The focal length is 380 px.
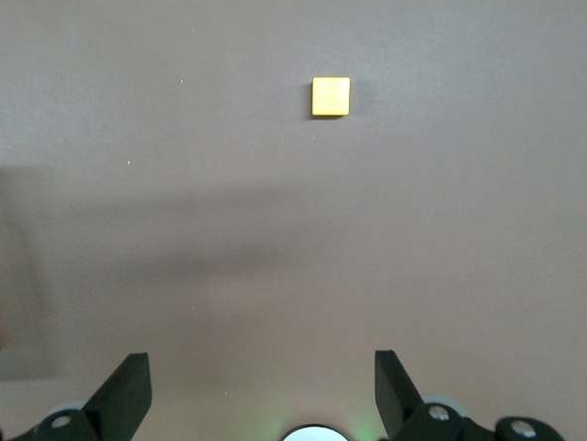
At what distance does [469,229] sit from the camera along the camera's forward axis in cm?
61.6

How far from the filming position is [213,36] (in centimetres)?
56.1

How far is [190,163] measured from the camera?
1.992ft

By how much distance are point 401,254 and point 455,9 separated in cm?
37.1

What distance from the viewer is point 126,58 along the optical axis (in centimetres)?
57.3

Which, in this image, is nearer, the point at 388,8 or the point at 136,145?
the point at 388,8

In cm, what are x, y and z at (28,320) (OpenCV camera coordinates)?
(-48.5, 18.4, 68.7)

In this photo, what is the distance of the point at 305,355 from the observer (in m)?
0.680

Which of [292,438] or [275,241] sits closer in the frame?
[275,241]

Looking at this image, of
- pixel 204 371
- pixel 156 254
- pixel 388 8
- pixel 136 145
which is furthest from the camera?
pixel 204 371

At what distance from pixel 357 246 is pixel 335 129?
0.192 meters

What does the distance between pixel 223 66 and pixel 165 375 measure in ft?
1.803

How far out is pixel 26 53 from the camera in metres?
0.576

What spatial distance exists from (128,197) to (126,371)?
1.782 feet

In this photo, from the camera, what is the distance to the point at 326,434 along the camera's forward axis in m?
0.696

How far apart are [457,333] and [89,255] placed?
0.647 meters

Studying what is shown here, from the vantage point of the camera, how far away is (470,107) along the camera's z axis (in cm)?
57.2

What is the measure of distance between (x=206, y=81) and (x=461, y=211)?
446mm

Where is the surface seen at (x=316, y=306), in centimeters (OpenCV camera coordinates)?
(4.0, 14.6, 65.7)

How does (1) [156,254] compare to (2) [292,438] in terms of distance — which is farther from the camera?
(2) [292,438]

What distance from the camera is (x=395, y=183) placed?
0.603 metres

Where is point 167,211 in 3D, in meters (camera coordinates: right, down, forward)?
(-0.208, -0.015, 0.627)

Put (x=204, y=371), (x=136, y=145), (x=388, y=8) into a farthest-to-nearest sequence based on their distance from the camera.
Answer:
(x=204, y=371), (x=136, y=145), (x=388, y=8)
